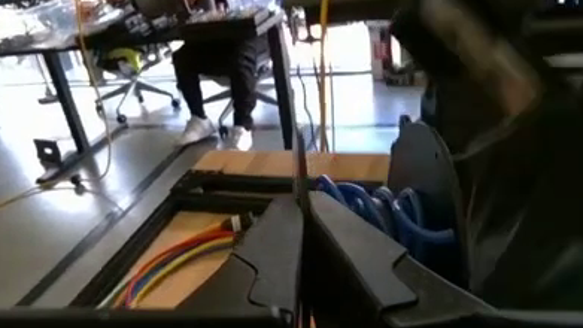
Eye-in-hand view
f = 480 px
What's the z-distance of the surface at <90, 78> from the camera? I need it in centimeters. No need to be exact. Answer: It's about 336 centimeters away.
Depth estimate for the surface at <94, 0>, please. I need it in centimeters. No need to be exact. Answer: Roughly 280 centimeters.
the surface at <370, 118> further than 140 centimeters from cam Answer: yes
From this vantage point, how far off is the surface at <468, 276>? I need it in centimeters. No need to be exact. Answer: 15 centimeters.
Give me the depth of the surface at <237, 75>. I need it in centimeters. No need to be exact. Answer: Looks like 276 centimeters.
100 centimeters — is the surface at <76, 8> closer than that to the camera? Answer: no
